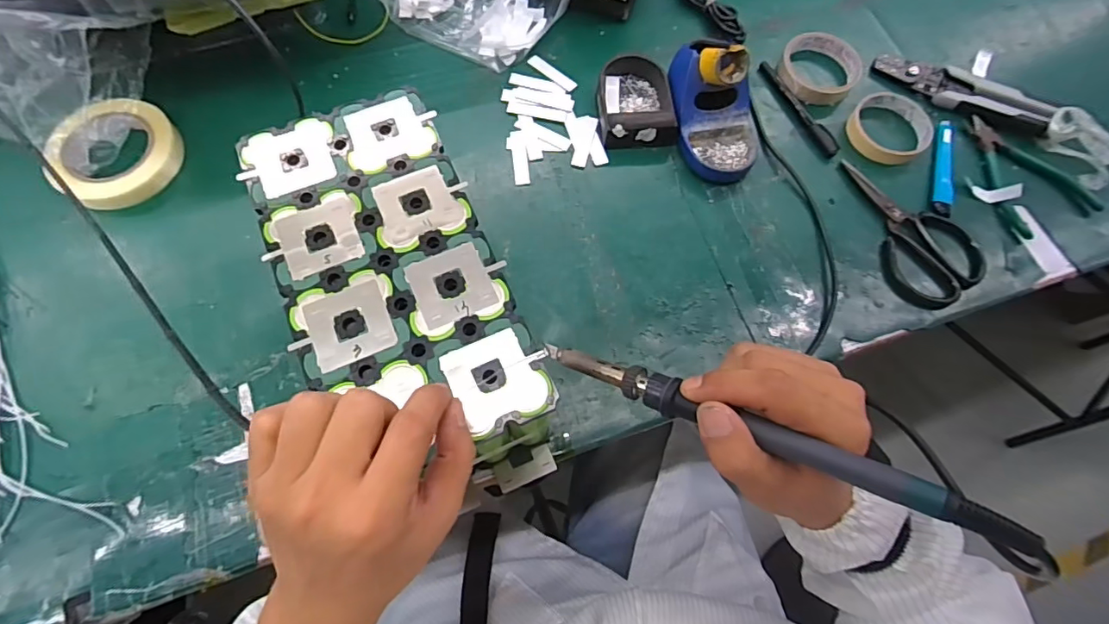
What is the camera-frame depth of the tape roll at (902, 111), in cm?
57.8
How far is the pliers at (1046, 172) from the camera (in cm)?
58.3
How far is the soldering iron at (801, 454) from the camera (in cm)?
26.5
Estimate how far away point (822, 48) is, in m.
0.583
